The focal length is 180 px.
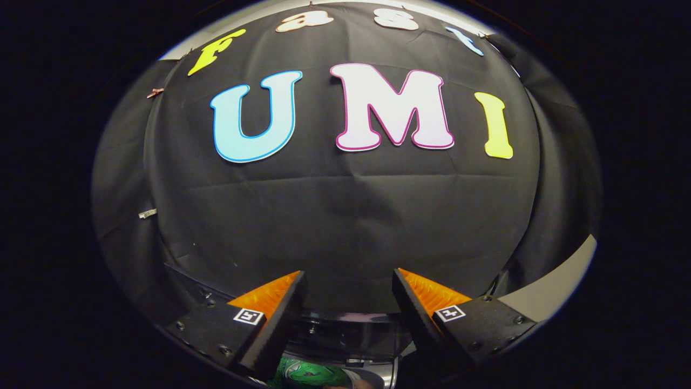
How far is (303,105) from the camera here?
0.396m

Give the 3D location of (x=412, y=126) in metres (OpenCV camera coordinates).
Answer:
(0.170, -0.235, 0.417)

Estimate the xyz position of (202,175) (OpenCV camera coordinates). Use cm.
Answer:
(-49.5, -10.2, 43.2)

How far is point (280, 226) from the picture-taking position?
480 mm

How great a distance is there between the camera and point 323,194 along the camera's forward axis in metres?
0.461

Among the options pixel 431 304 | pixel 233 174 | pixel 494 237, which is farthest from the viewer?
pixel 494 237

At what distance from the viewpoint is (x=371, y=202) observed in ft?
1.534

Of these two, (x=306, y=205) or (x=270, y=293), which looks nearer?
(x=270, y=293)

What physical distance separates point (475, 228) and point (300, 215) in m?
0.574

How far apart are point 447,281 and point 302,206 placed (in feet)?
1.992

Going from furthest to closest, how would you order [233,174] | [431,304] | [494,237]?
1. [494,237]
2. [233,174]
3. [431,304]

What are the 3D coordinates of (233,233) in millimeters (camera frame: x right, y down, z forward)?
(-385, 119, 486)

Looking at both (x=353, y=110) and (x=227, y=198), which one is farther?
(x=227, y=198)

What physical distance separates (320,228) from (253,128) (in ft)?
1.258

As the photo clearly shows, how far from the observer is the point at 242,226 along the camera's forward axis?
1.575 ft

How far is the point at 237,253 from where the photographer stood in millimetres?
504

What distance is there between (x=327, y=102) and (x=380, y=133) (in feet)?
0.561

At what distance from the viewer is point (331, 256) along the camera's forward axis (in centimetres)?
50.4

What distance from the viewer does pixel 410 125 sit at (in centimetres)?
41.7

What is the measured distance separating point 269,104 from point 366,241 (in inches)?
21.15

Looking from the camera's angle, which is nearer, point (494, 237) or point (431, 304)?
point (431, 304)

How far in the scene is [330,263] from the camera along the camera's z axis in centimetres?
51.1

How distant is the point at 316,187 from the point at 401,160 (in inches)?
9.45
